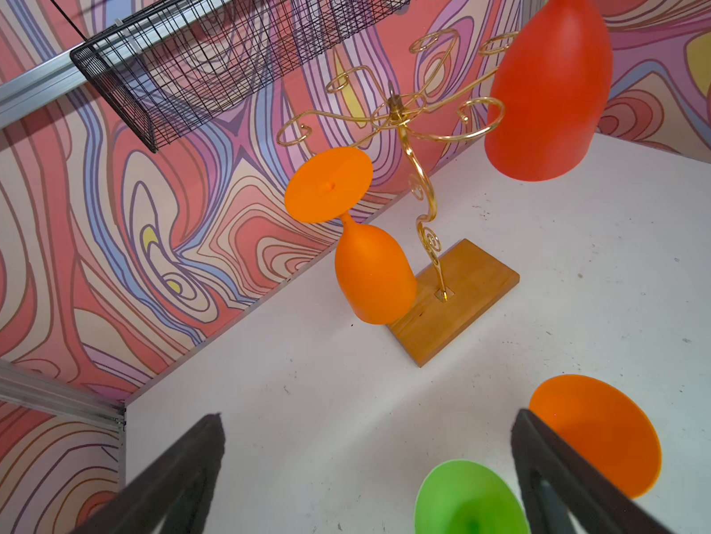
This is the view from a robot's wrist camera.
**Question:** Quick one: depth of the spot at pixel (525, 235) in cm? No need to be exact.
**Answer:** 55 centimeters.

**Question:** Quick one: depth of the spot at pixel (50, 325) in cm? No need to be exact.
**Answer:** 51 centimeters.

**Question:** Quick one: depth of the spot at pixel (17, 74) in cm? No need to be exact.
**Answer:** 36 centimeters.

**Question:** Quick one: depth of the spot at pixel (290, 432) in cm? No need to be exact.
**Answer:** 48 centimeters.

**Question:** Quick one: depth of the spot at pixel (649, 378) in cm? No need to be exact.
**Answer:** 37 centimeters.

**Question:** Quick one: depth of the spot at pixel (91, 109) in cm? No need to be exact.
**Answer:** 41 centimeters.

